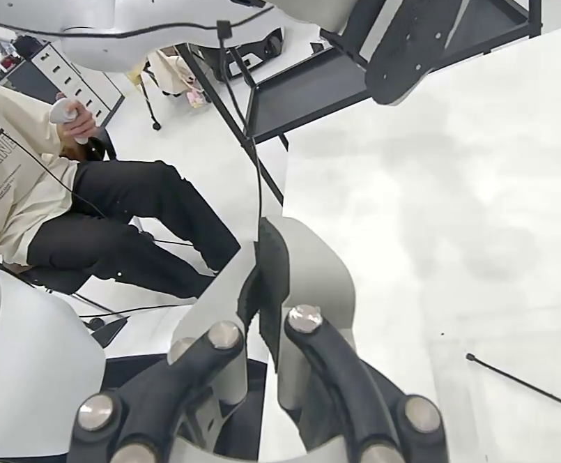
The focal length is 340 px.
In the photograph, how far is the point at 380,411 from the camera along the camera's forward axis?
63 mm

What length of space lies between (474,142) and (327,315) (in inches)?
13.83

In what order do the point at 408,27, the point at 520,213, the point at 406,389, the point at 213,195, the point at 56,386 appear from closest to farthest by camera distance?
the point at 408,27 < the point at 406,389 < the point at 520,213 < the point at 56,386 < the point at 213,195

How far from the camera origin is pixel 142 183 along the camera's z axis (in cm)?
78.8

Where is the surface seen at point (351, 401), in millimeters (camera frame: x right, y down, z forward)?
(13, 32, 64)

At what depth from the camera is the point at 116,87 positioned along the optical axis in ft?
7.41

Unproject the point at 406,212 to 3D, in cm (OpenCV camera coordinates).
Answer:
(12.9, -1.8, 34.7)

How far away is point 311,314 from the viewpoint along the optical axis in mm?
81

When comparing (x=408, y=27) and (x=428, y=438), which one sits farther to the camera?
(x=408, y=27)

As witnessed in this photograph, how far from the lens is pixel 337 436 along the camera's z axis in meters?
0.06

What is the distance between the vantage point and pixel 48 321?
1.206ft

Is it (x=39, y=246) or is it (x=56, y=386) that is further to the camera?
(x=39, y=246)

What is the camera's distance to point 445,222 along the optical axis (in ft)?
1.05

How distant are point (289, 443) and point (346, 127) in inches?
14.77

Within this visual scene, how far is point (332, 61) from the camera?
3.040ft

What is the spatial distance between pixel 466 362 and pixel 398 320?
59mm

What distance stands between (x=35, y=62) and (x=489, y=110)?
2.39 meters

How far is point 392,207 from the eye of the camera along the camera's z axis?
0.36m

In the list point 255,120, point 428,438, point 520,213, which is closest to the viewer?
point 428,438

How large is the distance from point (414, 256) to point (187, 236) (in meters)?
0.68

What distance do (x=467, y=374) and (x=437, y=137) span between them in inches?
9.99

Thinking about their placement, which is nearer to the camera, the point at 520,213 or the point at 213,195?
the point at 520,213

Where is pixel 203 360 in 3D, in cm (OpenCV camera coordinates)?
(-1.7, 2.9, 7.7)
